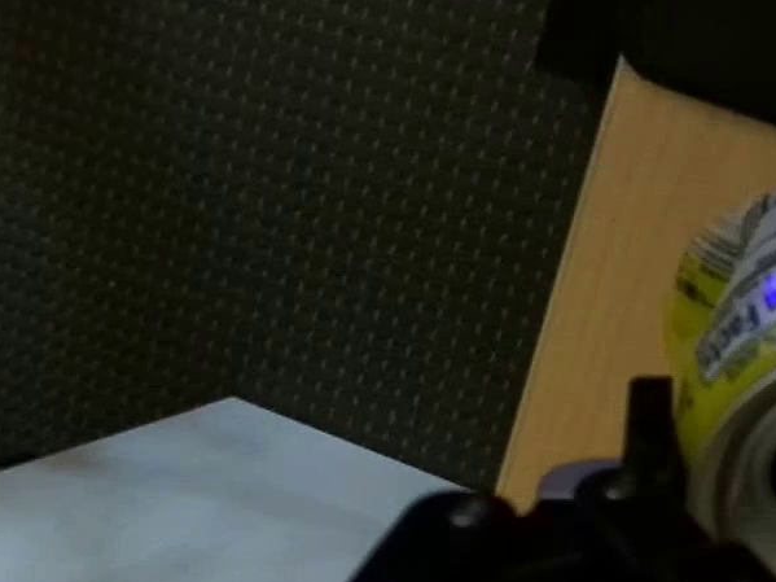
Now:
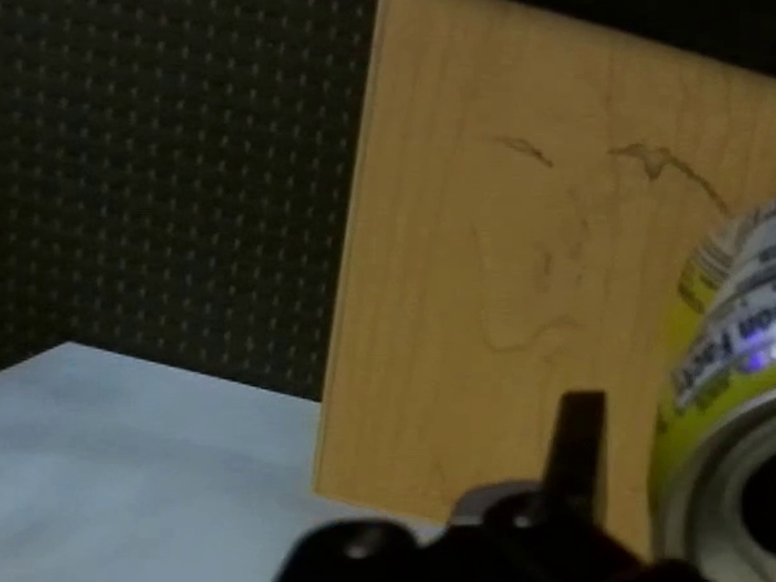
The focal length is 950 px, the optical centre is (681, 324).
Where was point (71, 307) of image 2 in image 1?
[241, 366]
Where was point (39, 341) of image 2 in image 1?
[207, 393]
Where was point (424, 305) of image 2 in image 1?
[608, 373]
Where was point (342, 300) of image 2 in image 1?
[536, 361]
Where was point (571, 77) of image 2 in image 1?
[769, 179]
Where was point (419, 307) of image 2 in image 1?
[603, 375]
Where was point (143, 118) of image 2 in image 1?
[330, 200]
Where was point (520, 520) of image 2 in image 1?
on the gripper
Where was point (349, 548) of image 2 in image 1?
on the gripper
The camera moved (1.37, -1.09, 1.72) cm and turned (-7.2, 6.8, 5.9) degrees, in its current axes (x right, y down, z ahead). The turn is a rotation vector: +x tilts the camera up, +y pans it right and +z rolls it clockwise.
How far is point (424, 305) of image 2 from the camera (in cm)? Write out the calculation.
In image 1: (608, 373)
Lens distortion: small
Without the rotation = (608, 373) rotated by (7.2, -6.8, -5.9) degrees = (492, 267)
Parallax in x = 492 - 424 = 68 px
Pixels from centre = 492 - 681 = -189 px
Depth = (focal length · move right - pixels from centre · move ahead) / parallax = (950 · 1.37 - (-189) · 1.72) / 68 = (1301.5 - (-325.08)) / 68 = 1626.58 / 68 = 23.9 cm
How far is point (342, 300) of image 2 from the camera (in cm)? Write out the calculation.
In image 1: (536, 361)
Lens distortion: small
Without the rotation = (536, 361) rotated by (7.2, -6.8, -5.9) degrees = (416, 262)
Parallax in x = 416 - 342 = 74 px
Pixels from centre = 416 - 681 = -265 px
Depth = (focal length · move right - pixels from centre · move ahead) / parallax = (950 · 1.37 - (-265) · 1.72) / 74 = (1301.5 - (-455.8)) / 74 = 1757.3 / 74 = 23.7 cm
